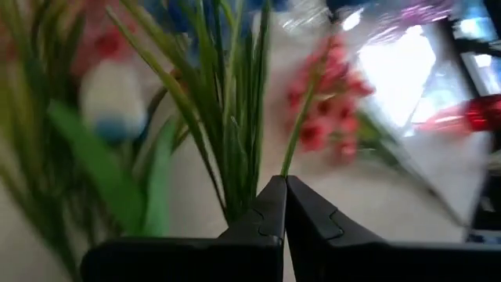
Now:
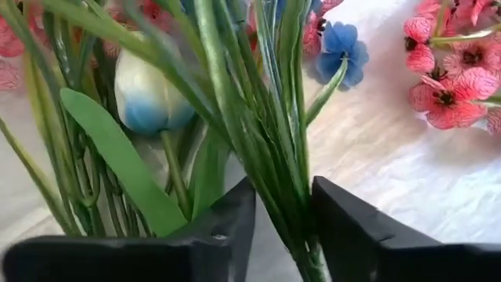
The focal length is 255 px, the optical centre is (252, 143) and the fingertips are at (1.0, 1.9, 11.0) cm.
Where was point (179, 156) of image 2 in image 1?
[132, 160]
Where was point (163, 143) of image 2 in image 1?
[120, 151]
